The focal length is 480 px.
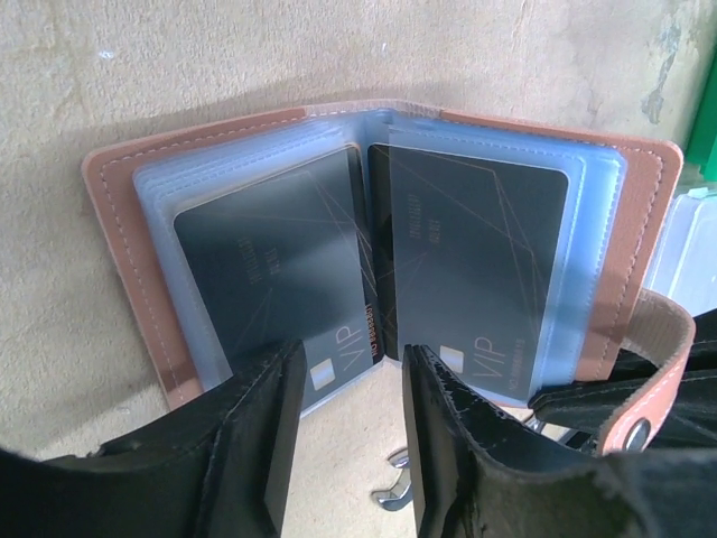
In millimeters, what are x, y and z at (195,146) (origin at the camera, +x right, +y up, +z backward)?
(-41, 31, -122)

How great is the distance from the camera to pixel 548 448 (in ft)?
0.23

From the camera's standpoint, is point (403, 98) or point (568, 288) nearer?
point (568, 288)

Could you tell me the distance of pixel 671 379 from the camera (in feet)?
0.36

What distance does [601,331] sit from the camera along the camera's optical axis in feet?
0.44

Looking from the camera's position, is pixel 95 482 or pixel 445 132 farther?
pixel 445 132

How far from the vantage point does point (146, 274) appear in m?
0.12

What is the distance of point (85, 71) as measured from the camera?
11.1 cm

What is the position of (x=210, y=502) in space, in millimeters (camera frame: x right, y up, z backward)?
(-20, -32, -66)

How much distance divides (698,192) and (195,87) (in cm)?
30.9

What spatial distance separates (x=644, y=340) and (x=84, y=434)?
15.8 centimetres

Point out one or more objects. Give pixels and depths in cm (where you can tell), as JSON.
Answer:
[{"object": "clear box", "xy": [713, 248]}, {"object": "card holder", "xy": [124, 257], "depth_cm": 12.1}]

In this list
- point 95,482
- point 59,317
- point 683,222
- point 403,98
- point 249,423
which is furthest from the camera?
point 683,222

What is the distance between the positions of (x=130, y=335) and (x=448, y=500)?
4.12 inches

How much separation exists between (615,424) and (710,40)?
0.34 metres

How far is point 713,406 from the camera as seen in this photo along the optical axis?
129mm

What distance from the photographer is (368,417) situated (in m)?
0.21

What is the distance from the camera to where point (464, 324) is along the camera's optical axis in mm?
155
